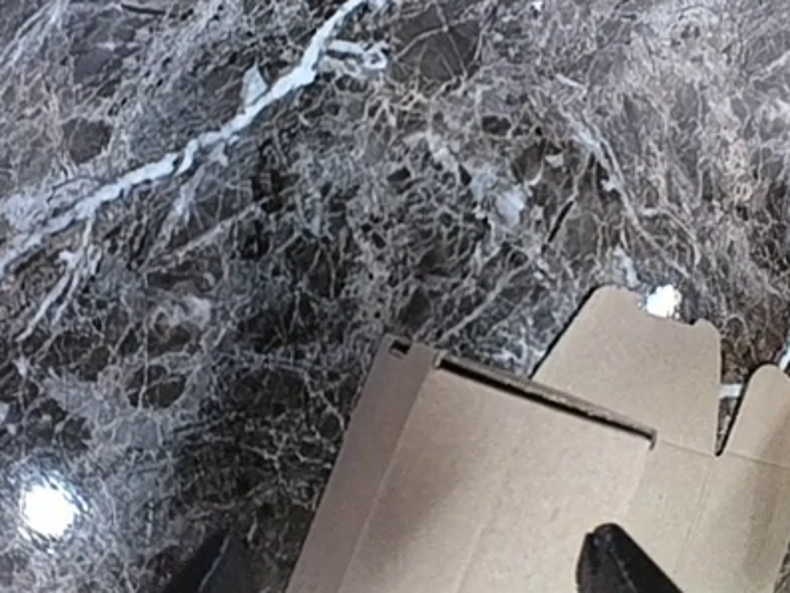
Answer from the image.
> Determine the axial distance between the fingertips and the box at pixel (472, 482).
Approximately 28mm.
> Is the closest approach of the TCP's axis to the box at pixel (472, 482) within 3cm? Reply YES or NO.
YES
